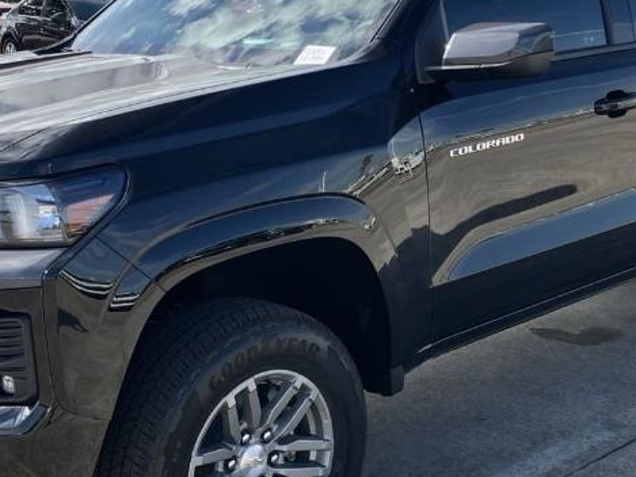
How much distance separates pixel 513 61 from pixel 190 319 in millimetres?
1162

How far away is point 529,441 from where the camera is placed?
4.06m

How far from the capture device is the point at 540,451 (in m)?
3.97

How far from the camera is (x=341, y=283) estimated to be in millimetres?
3291

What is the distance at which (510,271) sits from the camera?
11.9ft

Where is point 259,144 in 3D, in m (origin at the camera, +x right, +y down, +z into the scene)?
(-0.15, -0.24, 2.89)

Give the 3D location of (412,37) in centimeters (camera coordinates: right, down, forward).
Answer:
(28, -59, 332)

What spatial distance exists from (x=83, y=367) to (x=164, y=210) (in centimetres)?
41

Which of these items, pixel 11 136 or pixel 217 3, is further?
pixel 217 3

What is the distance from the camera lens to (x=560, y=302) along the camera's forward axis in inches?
155

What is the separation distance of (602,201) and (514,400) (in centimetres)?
95

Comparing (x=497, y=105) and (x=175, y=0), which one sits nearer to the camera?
(x=497, y=105)

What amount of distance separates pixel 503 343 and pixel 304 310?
2029 mm

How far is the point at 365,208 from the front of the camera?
3092mm

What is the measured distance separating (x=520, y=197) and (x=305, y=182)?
37.0 inches

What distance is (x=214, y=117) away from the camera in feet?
9.31

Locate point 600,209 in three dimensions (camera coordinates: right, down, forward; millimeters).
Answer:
(975, -101, 3941)

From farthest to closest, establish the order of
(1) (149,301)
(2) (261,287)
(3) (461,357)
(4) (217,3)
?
(3) (461,357) → (4) (217,3) → (2) (261,287) → (1) (149,301)

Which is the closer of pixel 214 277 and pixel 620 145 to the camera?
pixel 214 277

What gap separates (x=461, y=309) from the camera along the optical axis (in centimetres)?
350

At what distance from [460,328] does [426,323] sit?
0.68 ft

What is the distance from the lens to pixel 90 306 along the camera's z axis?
253 cm

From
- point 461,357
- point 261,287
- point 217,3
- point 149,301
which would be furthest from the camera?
point 461,357
